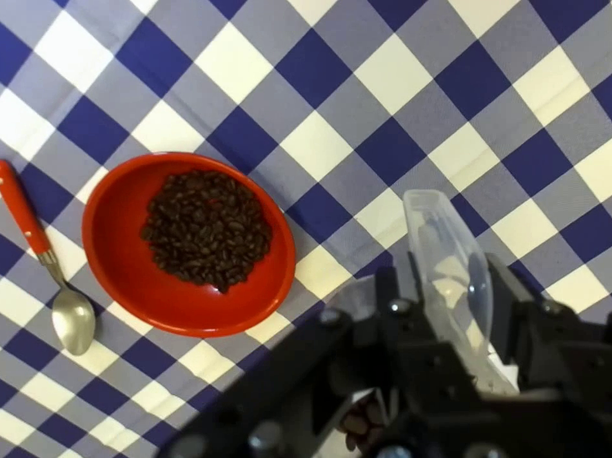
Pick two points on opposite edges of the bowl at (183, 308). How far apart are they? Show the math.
True size ≈ 16.7 cm
Edge pixels: (90, 195), (286, 293)
Size in the image = √((286 − 90)² + (293 − 195)²) = 219 px
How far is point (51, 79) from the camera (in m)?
0.37
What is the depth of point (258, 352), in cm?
49.3
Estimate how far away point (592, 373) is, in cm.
9.5
